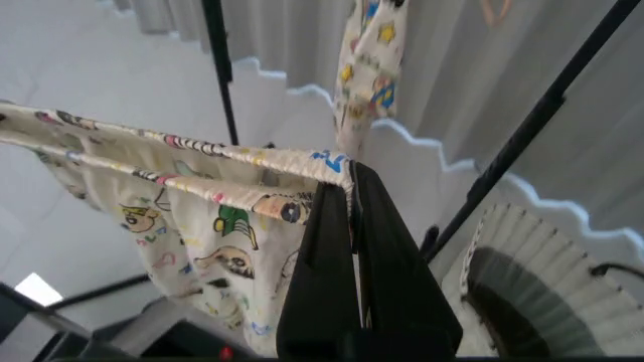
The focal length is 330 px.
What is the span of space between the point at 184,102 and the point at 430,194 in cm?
115.2

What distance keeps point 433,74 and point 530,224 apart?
0.669 m

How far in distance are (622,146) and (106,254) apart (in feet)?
5.439

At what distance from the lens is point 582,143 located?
104.2 cm

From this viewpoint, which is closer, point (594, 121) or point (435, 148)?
point (594, 121)

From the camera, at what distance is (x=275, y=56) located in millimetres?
1571

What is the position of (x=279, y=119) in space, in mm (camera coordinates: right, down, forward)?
(-166, -270, 1480)

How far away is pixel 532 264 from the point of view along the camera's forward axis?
0.771m

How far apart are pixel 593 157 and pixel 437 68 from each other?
1.921 feet

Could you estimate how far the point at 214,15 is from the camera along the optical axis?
772mm

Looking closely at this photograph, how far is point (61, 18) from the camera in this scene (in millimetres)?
1847

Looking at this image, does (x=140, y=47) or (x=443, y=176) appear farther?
(x=140, y=47)

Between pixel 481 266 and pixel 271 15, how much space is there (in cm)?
126.4

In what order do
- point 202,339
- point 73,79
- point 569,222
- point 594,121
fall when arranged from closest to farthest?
point 202,339 → point 594,121 → point 569,222 → point 73,79

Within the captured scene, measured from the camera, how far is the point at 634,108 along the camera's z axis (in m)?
0.905

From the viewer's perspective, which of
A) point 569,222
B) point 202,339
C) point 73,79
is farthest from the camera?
point 73,79

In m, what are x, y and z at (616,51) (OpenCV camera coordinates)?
(0.792, -0.334, 0.846)

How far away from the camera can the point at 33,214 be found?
110.3 centimetres

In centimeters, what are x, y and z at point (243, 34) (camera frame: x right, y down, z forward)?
(-35.1, -69.5, 157.3)

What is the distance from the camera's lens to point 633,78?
864mm

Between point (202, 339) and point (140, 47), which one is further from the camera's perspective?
point (140, 47)

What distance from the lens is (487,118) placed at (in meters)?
1.156

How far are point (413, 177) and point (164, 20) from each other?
5.074 ft
